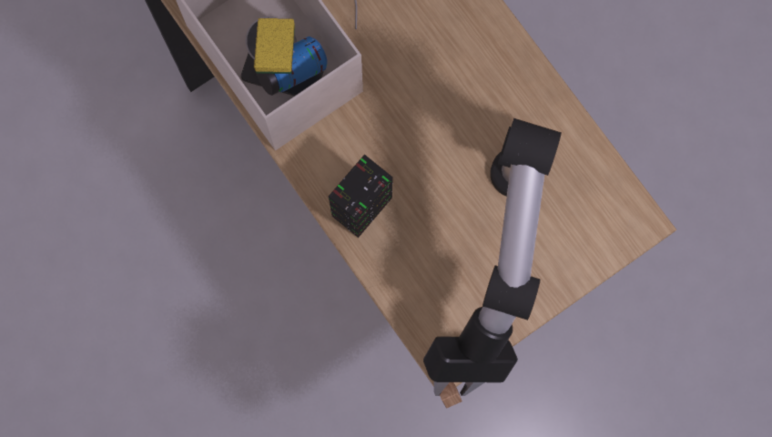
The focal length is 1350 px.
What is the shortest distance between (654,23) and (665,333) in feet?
2.669

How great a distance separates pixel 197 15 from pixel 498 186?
2.143 feet

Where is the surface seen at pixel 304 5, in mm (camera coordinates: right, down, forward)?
(-151, -396, 2508)

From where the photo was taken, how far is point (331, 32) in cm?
242.8

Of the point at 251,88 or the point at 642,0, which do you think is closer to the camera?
the point at 251,88

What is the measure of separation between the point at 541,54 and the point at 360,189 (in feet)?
1.604

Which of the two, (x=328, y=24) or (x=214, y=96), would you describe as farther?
(x=214, y=96)

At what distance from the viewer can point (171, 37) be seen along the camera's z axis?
3.092 metres

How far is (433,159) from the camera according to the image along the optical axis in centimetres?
252.3

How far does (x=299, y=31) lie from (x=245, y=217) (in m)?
0.947

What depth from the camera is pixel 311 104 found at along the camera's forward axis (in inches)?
94.78

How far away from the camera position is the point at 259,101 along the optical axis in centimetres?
254.1

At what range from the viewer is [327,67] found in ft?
8.379

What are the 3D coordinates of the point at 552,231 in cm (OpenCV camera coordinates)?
(30.7, 2.4, 249.7)

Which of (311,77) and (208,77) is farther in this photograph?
(208,77)

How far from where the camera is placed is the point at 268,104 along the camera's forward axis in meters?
2.540

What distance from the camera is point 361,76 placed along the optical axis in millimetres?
2456
